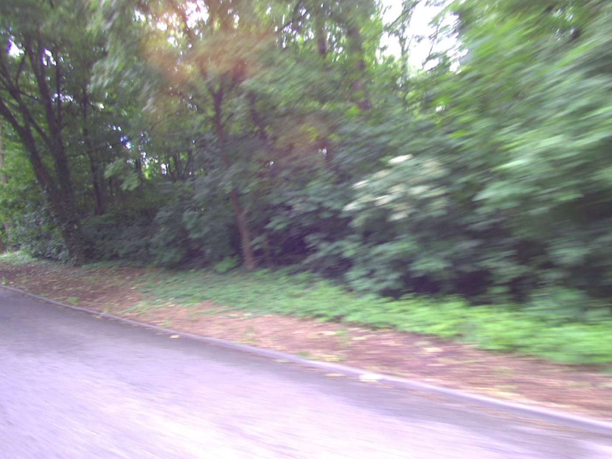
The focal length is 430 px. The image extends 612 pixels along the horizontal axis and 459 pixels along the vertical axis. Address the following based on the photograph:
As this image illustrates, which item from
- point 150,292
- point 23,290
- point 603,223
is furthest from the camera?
point 23,290

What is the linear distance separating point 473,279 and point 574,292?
181cm

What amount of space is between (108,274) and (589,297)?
12.4m

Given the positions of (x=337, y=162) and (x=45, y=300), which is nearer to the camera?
(x=337, y=162)

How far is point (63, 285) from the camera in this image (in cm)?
1310

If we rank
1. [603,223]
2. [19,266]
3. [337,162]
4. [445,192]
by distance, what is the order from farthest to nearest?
[19,266] > [337,162] > [445,192] > [603,223]

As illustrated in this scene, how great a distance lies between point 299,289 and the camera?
779 cm

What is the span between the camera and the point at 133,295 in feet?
33.9

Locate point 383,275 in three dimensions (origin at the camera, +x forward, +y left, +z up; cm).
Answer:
(670, -121, -70)

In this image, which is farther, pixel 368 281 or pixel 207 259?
pixel 207 259

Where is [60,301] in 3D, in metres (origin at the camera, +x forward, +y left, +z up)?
(10.98, 6.13, -1.76)

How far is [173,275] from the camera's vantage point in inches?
467

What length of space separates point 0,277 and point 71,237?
417 cm

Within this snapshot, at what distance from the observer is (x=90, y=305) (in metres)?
10.1

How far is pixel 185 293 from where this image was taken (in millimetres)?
9059

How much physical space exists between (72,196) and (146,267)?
4.25 meters

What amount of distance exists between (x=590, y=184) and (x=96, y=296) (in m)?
10.5

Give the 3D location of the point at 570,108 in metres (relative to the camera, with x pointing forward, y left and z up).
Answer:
(4.64, -2.87, 1.28)

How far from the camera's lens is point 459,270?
243 inches

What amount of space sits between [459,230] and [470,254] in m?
0.37

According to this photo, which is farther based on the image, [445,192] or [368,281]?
[368,281]

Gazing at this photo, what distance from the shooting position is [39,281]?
568 inches

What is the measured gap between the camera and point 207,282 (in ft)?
33.0
